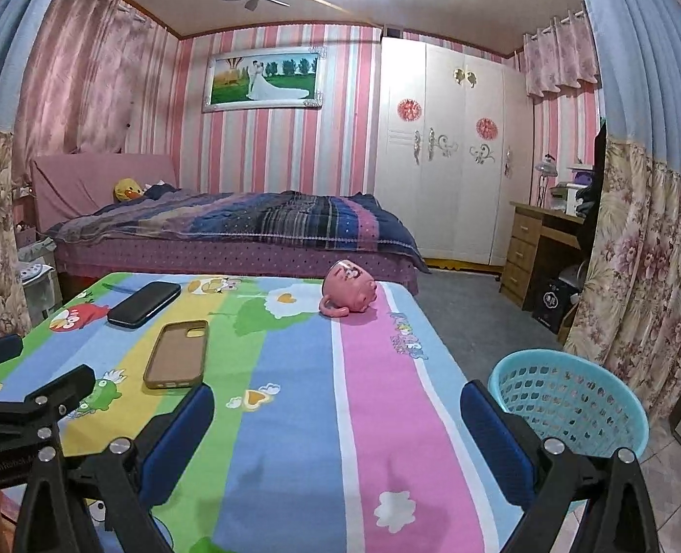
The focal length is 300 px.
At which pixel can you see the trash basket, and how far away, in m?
(575, 404), 0.343 m

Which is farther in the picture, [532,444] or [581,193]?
[581,193]

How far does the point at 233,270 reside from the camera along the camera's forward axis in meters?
1.273

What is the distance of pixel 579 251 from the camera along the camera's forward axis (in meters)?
1.551

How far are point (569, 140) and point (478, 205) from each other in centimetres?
111.9

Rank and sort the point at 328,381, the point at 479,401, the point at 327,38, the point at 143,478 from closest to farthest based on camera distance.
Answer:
the point at 143,478, the point at 479,401, the point at 328,381, the point at 327,38

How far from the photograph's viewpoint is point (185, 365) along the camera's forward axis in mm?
327

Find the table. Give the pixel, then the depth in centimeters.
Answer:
(296,414), 27.8 centimeters

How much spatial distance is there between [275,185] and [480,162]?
82.03 inches

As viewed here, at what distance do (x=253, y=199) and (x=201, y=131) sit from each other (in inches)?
62.34

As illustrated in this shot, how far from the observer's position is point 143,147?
7.979 ft

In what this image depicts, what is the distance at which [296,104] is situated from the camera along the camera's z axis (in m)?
2.810

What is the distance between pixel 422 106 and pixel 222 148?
2116 millimetres

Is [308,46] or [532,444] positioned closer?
[532,444]

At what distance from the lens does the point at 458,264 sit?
271.2cm

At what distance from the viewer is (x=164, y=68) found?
2366mm

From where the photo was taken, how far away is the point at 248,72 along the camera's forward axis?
266.2 centimetres

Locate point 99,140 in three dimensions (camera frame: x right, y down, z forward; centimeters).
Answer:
(-198.7, -117.5, 171.4)

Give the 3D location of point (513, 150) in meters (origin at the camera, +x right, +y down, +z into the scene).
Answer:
(1.660, -1.237, 2.384)
